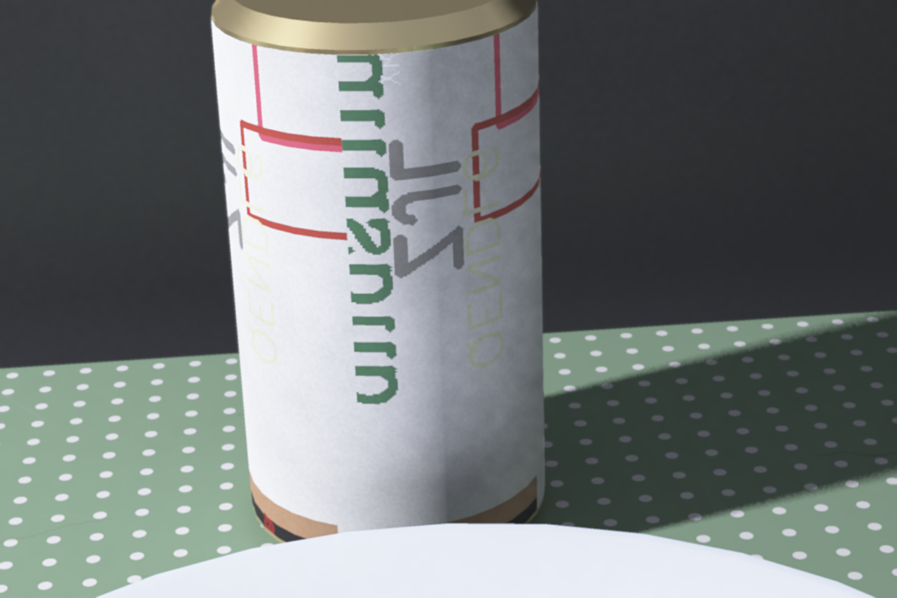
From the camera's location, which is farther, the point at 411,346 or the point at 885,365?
the point at 885,365

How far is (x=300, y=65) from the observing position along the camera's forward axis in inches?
15.05

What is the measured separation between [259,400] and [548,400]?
10.0 cm

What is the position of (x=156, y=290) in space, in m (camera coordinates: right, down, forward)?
(-0.083, -0.002, 0.570)

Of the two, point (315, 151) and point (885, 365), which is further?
point (885, 365)

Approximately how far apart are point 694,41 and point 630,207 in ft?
0.17

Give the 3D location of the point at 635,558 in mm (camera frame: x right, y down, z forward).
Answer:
(37, 51, 393)

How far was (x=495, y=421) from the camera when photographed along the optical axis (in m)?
0.42

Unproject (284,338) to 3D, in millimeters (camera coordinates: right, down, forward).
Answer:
(-33, 8, 411)

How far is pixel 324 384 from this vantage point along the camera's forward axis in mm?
410

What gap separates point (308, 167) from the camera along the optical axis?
39.1cm

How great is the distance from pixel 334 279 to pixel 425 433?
0.04 meters

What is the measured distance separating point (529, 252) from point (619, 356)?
113 millimetres

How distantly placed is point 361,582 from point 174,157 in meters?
0.20

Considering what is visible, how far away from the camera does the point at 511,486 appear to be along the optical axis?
43.0 cm

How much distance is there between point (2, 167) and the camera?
0.55m

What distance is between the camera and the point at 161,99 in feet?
1.79

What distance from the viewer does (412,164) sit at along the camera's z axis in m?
0.39

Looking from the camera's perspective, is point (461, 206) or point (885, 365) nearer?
point (461, 206)

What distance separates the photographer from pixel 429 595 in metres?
0.39

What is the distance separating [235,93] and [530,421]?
0.315 feet
